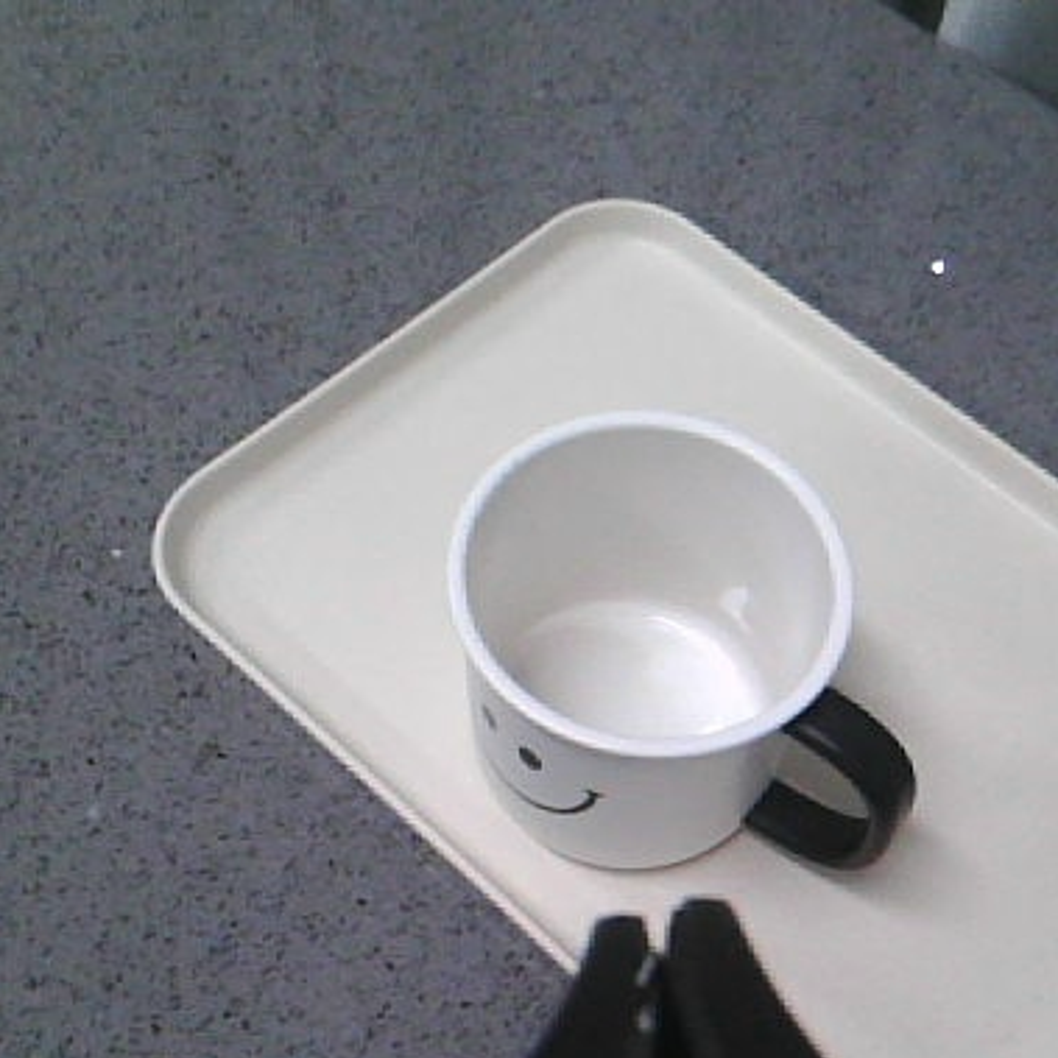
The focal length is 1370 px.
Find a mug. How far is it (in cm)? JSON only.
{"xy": [649, 579], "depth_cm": 38.8}
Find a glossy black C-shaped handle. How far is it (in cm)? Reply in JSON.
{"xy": [836, 727], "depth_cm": 31.0}
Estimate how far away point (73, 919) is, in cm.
35.2
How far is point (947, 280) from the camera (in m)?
0.50
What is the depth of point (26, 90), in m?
0.50
